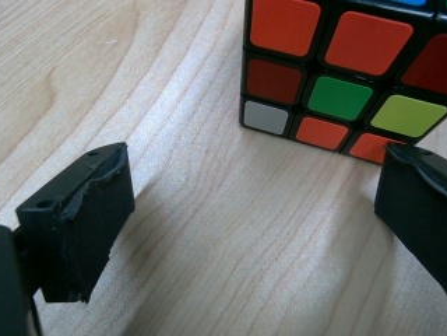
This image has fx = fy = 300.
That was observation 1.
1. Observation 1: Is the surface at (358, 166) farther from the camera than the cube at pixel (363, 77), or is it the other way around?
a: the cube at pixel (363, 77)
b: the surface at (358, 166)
b
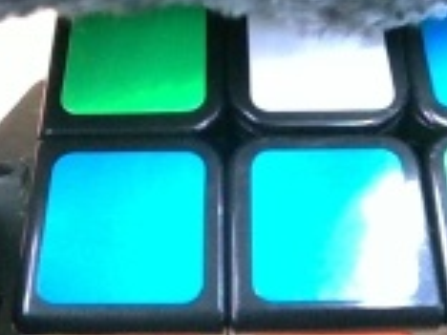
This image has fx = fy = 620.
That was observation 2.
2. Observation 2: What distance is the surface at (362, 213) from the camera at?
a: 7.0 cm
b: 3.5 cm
a
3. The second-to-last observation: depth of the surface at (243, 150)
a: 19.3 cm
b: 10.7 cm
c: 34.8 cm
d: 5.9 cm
b
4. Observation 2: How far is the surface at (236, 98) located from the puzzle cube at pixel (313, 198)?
1.5 cm.
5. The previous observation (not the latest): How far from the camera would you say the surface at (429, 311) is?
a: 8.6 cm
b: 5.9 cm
a
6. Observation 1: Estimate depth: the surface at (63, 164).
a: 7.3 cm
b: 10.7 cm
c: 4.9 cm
b
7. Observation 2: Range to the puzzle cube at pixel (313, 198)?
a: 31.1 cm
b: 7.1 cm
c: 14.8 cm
b
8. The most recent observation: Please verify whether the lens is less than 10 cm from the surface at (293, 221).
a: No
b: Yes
b
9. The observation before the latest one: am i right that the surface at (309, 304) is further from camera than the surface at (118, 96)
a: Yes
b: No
b
